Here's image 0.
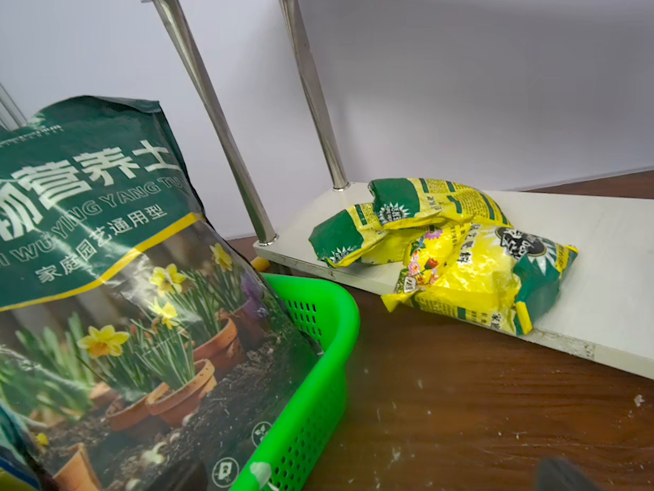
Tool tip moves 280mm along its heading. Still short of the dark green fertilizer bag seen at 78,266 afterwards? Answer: no
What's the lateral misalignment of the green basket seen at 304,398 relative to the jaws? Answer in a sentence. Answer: Centering the tool tip on the green basket seen at 304,398 calls for a sideways translation of 31mm to the left.
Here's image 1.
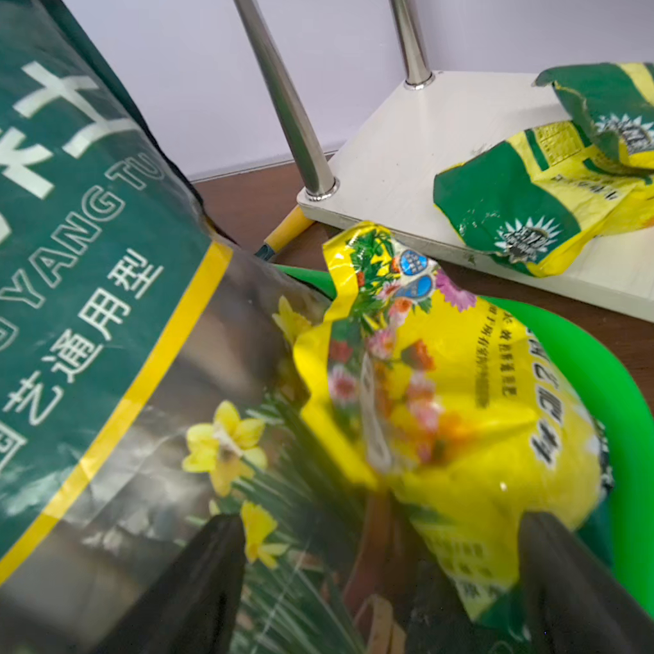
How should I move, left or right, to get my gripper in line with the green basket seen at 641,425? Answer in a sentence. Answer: Relative to the gripper, the green basket seen at 641,425 is on the right.
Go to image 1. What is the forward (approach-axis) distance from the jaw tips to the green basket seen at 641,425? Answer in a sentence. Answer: The along-axis distance from the fingertips to the green basket seen at 641,425 works out to 59mm.
